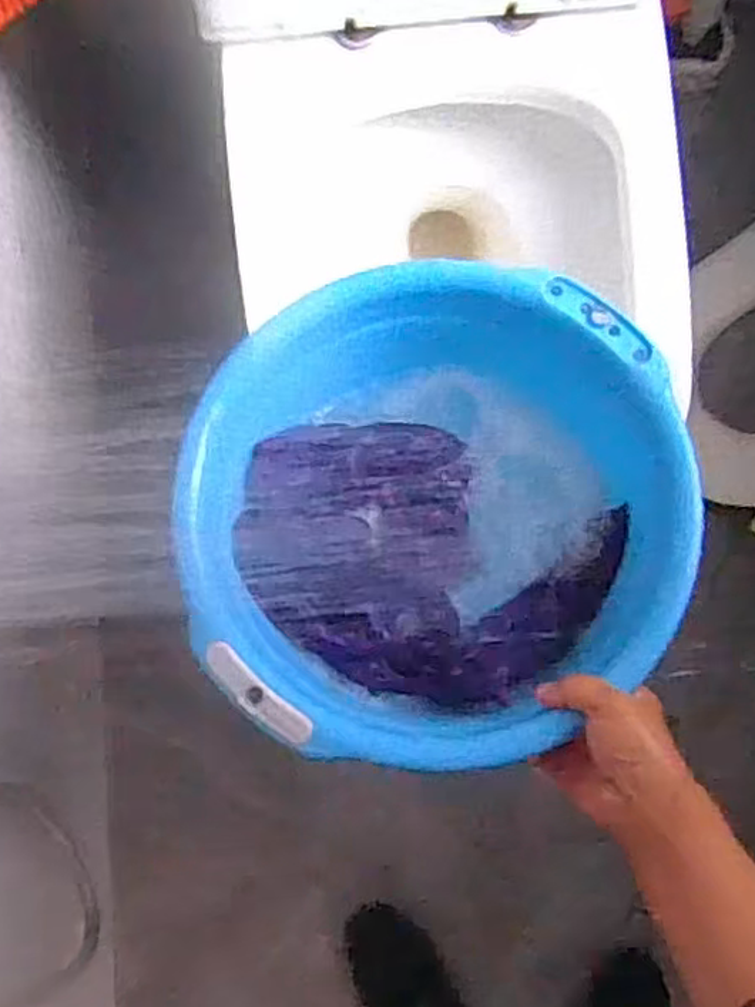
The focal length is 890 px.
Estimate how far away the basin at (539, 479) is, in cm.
59.5
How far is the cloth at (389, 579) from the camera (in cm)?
65.0
